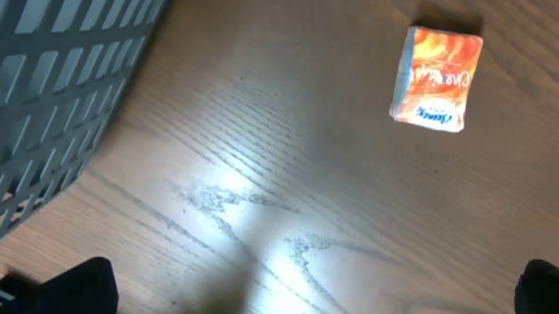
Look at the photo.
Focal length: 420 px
Q: How much distance separates the camera from the surface at (494, 79) in inches? Round it.
A: 13in
Q: Work out whether the surface at (464, 201) or the surface at (130, 256) is the more distant one.
A: the surface at (130, 256)
Q: Tell me the distance from the viewpoint to the surface at (432, 117). In inches, please. Round it.
A: 13in
Q: how far past the surface at (442, 156) is the surface at (311, 297), depth-wise
In inches, please. Round it.
A: 2in
Q: How far from the camera would you say the surface at (372, 145) is in inches? Round it.
A: 14in
Q: How far is the surface at (372, 145) from the surface at (464, 201) in inches? Round it.
A: 4in
